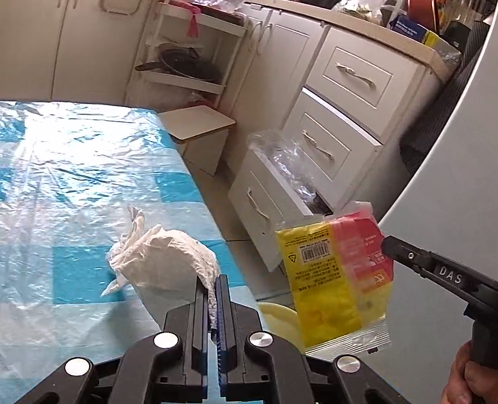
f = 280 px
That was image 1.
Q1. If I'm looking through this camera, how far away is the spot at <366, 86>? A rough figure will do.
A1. 628 millimetres.

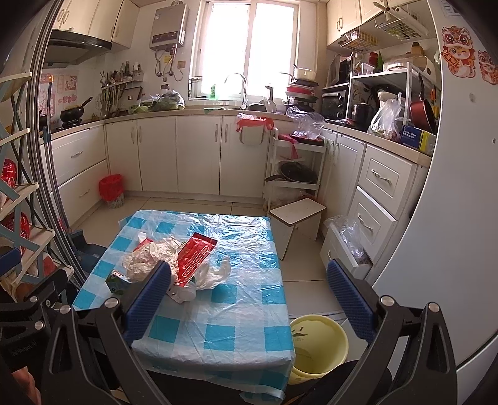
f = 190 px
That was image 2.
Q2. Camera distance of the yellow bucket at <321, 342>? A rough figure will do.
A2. 531 millimetres.

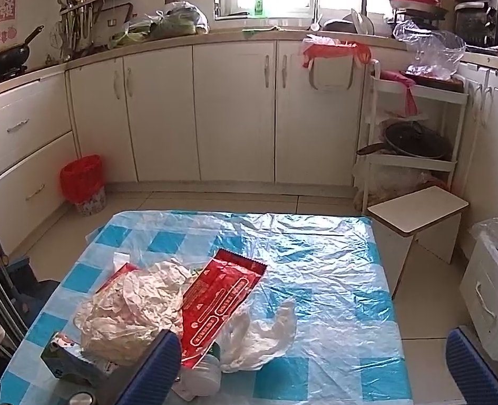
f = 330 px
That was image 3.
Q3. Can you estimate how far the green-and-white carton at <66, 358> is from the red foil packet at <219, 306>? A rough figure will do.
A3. 184 millimetres.

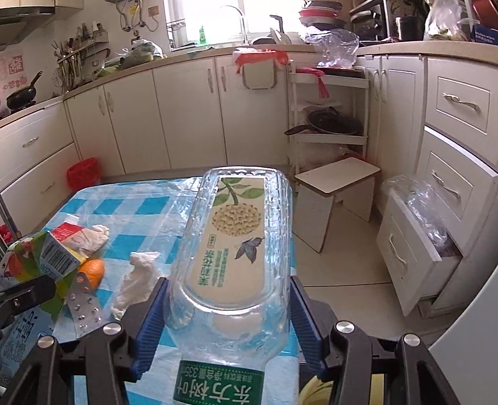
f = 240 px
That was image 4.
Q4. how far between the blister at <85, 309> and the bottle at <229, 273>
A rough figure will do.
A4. 239 millimetres.

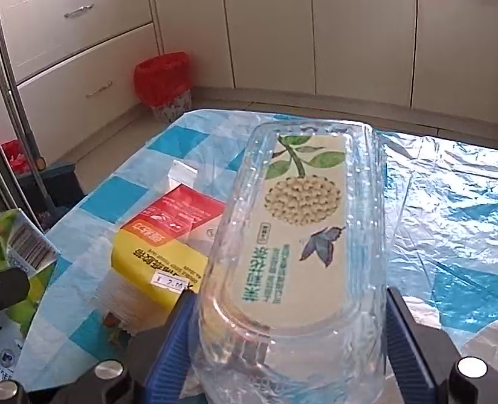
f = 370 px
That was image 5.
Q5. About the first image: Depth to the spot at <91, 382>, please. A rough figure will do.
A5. 54 millimetres.

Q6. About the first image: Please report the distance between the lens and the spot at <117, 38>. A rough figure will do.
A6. 1000 millimetres.

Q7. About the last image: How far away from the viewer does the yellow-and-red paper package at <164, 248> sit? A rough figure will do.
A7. 233 millimetres.

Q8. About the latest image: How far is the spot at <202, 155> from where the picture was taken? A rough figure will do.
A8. 409 millimetres.

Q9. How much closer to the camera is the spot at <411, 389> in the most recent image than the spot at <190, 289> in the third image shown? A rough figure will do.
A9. 270 millimetres.

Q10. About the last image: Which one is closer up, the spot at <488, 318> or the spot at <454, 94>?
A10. The spot at <488, 318>.

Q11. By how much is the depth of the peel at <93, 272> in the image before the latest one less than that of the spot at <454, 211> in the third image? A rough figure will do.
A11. 645 millimetres.

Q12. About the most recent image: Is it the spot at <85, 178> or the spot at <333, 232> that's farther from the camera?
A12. The spot at <85, 178>.

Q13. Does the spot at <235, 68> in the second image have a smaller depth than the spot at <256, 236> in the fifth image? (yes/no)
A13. No.

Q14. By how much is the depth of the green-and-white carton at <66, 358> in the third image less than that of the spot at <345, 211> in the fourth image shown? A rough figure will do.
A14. 810 millimetres.

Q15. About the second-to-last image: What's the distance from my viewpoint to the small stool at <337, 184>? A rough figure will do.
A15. 791 millimetres.

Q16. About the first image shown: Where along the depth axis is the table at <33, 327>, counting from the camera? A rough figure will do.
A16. 132 millimetres.

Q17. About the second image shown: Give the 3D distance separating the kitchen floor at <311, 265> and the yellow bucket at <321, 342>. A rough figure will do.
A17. 570 millimetres.

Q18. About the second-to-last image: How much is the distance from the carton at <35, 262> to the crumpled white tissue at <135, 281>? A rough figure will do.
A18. 130 millimetres.

